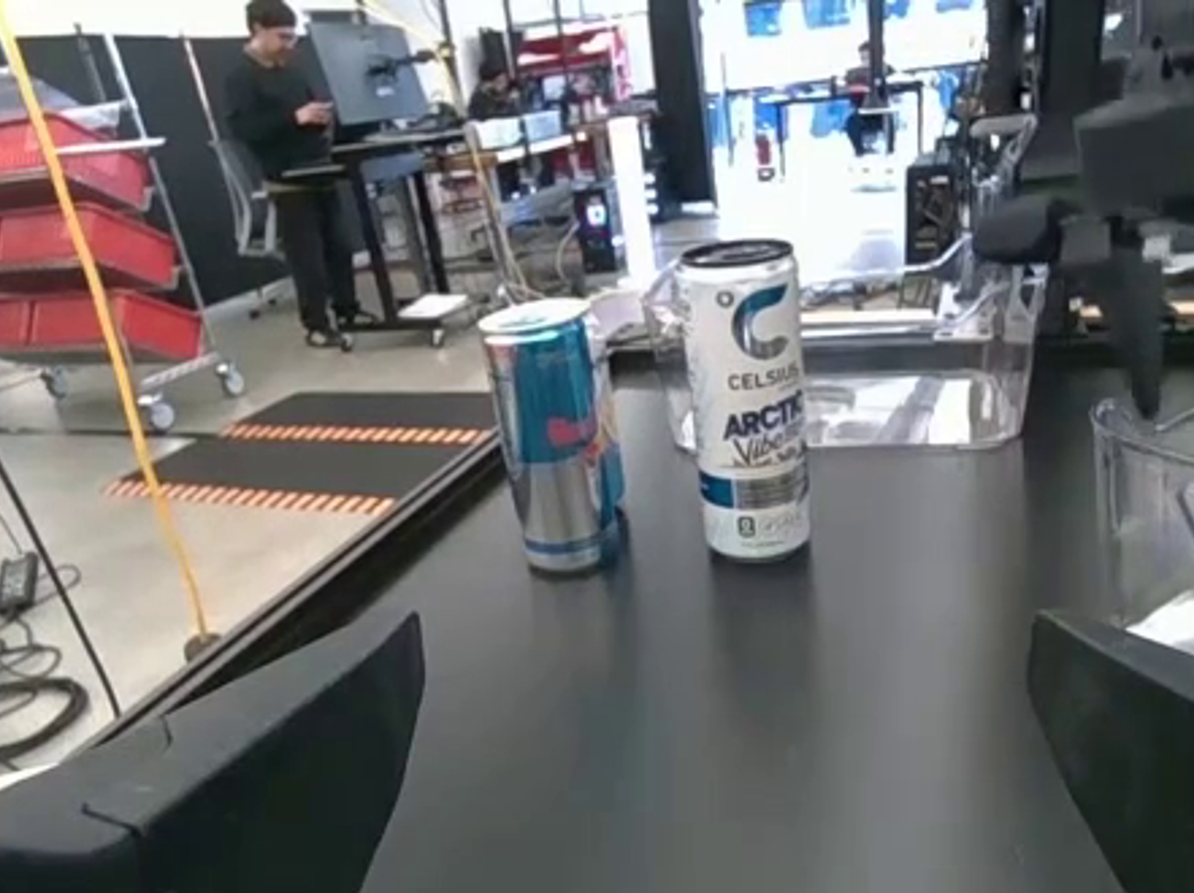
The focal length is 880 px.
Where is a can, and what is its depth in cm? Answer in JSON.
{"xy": [737, 271], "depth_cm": 40.6}
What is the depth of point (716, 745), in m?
0.34
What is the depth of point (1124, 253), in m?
0.37
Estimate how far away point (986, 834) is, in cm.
28.3
